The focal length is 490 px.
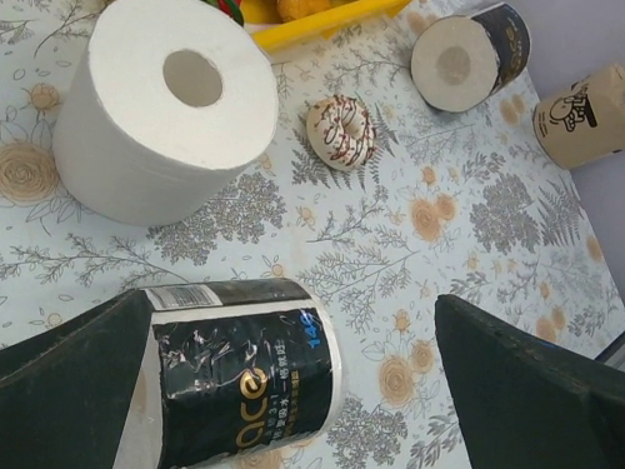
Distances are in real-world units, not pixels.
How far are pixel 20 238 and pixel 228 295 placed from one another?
0.133m

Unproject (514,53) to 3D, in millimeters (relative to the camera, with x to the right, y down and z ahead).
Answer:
(215, -193, 530)

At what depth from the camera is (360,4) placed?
0.443 meters

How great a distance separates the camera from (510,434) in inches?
3.87

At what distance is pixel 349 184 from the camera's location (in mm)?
459

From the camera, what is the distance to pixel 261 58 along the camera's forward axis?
29.9 centimetres

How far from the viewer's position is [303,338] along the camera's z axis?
0.261 m

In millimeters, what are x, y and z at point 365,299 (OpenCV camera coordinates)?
(46, 57, 429)

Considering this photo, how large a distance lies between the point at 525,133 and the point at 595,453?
2.299 feet

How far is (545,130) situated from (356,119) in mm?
393

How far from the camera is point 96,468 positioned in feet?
0.360

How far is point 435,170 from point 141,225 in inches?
13.29

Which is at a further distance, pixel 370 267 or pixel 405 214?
pixel 405 214

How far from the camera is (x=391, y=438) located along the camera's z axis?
15.82 inches

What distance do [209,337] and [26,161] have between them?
6.73 inches

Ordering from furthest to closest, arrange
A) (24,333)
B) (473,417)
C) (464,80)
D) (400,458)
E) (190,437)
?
1. (464,80)
2. (400,458)
3. (24,333)
4. (190,437)
5. (473,417)

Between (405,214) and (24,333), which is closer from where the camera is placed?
(24,333)

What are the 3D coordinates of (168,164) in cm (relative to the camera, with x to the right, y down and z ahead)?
(-7.3, -3.5, 24.6)

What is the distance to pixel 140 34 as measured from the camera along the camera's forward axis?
0.253 meters

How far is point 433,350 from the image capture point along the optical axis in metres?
0.461

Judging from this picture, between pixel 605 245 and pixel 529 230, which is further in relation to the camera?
pixel 605 245

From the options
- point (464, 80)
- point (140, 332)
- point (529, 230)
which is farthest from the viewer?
point (529, 230)

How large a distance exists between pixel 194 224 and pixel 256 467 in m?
0.173
